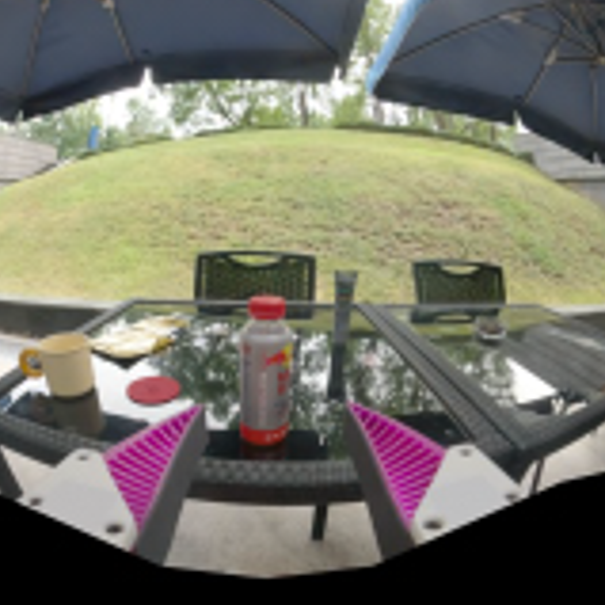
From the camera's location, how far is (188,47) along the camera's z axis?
1533 mm

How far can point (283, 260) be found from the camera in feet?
4.34

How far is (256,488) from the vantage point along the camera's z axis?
0.978 feet

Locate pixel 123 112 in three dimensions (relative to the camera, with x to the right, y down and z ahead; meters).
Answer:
(-2.946, -3.181, 4.320)

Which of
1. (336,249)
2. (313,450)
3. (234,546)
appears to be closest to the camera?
(313,450)

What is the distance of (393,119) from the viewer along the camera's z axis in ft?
15.41

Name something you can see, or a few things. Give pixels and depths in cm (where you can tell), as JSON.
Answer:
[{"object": "grassy slope", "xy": [260, 203], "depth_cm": 404.4}, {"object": "pale cup", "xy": [66, 367], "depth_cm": 39.9}, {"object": "clear water bottle", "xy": [268, 374]}, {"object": "dark glass-topped patio table", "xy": [70, 428]}]

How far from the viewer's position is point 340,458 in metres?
0.36

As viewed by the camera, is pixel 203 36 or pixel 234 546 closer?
pixel 234 546

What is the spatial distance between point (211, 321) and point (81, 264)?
334.7 cm

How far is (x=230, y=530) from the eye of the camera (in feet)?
3.30

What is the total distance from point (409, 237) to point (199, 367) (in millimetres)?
3801

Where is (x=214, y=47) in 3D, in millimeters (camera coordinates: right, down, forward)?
(-504, -1581, 1567)

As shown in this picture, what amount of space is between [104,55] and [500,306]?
261.8 cm

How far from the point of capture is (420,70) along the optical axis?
1.67m

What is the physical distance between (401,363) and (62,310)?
269.5cm

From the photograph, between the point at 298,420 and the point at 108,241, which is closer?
the point at 298,420

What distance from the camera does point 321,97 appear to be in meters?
4.52
